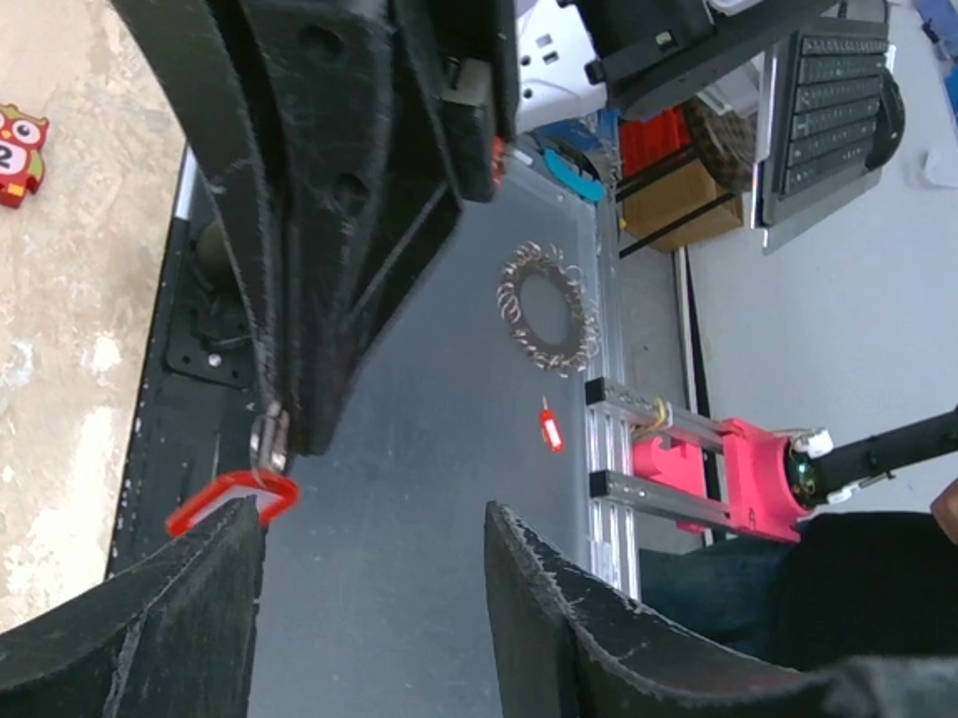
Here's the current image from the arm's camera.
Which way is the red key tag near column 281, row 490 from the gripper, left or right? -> Left.
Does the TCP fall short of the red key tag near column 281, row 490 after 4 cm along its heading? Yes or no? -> No.
